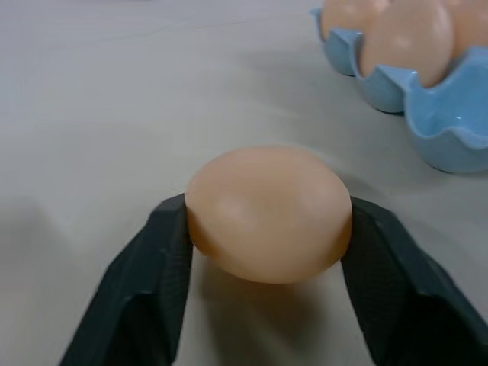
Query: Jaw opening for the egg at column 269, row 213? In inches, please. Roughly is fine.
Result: I'd estimate 2 in.
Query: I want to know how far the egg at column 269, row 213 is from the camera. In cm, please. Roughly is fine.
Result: Around 8 cm.
